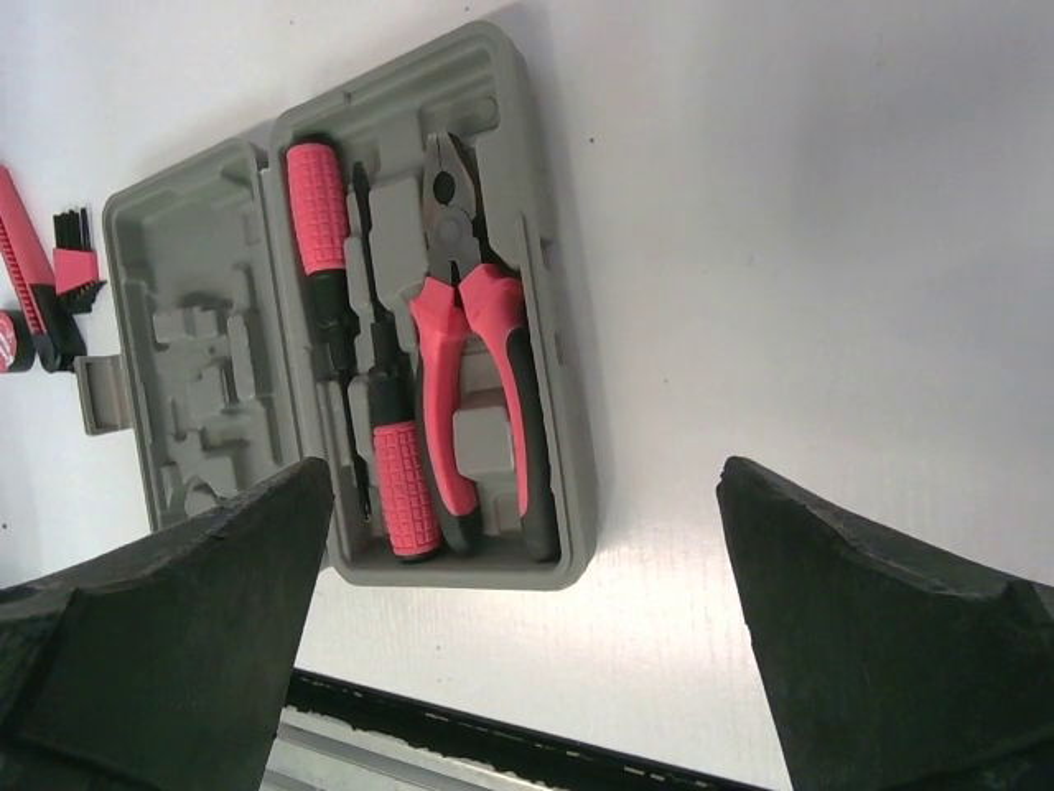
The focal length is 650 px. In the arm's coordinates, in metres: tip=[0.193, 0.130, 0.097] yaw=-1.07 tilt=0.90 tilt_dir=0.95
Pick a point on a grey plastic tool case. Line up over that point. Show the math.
Grey plastic tool case: at (224, 402)
Going straight down, the gripper lands at: (647, 417)
Error right in the image ≈ -0.208 m
Error up in the image ≈ -0.005 m (measured in the arm's xy plane; from this camera angle, the point appears above the landing spot)
Image right, in the arm's axes = (cos(yaw), sin(yaw)) = (cos(-1.07), sin(-1.07)) = (0.480, -0.877)
Image up, in the arm's axes = (-sin(yaw), cos(yaw)) = (0.877, 0.480)
Move = error right × image right + error up × image up = -0.208 × (0.480, -0.877) + (-0.005) × (0.877, 0.480) = (-0.104, 0.180) m
Target = tip + move = (0.193, 0.130) + (-0.104, 0.180) = (0.089, 0.310) m
Length of the move = √((-0.104)² + 0.180²) = 0.208 m
Lined up before moving (within 0.02 m)? 0.208 ≥ 0.02, so no
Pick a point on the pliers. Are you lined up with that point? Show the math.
Pliers: at (470, 295)
Going straight down, the gripper lands at: (647, 417)
Error right in the image ≈ -0.060 m
Error up in the image ≈ 0.043 m
Image right, in the arm's axes = (cos(yaw), sin(yaw)) = (cos(-1.07), sin(-1.07)) = (0.480, -0.877)
Image up, in the arm's axes = (-sin(yaw), cos(yaw)) = (0.877, 0.480)
Move = error right × image right + error up × image up = -0.060 × (0.480, -0.877) + 0.043 × (0.877, 0.480) = (0.009, 0.073) m
Target = tip + move = (0.193, 0.130) + (0.009, 0.073) = (0.202, 0.203) m
Length of the move = √(0.009² + 0.073²) = 0.074 m
Lined up (within 0.02 m)? 0.074 ≥ 0.02, so no
